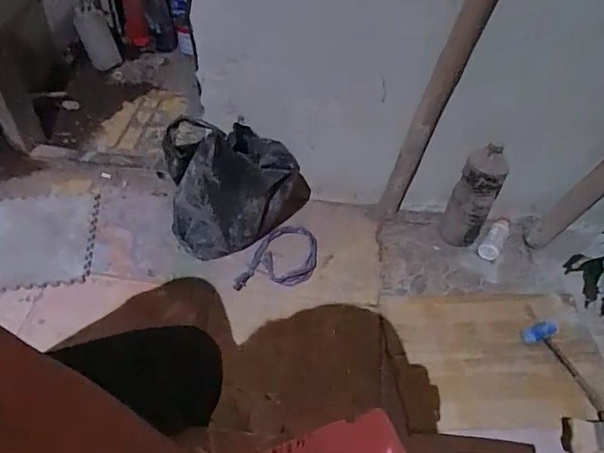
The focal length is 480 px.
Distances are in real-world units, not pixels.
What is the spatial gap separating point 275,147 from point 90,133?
71.2 cm

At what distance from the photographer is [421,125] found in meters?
1.114

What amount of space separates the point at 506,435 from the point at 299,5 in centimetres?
89.4

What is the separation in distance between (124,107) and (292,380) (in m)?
1.071

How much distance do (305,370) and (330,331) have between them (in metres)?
0.107

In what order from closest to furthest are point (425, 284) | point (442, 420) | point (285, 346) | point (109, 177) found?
point (442, 420), point (285, 346), point (425, 284), point (109, 177)

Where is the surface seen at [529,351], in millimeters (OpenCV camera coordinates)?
(506, 278, 1078)

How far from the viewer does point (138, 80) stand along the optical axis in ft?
5.300

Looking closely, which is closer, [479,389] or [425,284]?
[479,389]

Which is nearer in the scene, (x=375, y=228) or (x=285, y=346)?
(x=285, y=346)

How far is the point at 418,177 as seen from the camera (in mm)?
1320

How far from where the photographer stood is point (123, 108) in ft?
5.198

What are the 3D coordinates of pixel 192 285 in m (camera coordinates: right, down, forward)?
(-0.262, 0.141, 1.158)

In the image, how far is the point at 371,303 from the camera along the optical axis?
116.4cm

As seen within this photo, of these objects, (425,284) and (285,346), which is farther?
(425,284)

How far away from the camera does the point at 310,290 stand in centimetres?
117.0

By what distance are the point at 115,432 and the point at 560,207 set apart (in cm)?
125.8

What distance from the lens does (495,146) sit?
1.094 m

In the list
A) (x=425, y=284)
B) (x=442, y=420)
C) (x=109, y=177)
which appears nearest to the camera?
(x=442, y=420)

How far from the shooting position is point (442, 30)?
0.918m

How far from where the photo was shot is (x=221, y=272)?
117.0 centimetres

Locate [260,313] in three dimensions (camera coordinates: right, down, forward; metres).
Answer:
(-0.096, 0.200, 1.115)

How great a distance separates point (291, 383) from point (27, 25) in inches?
51.83
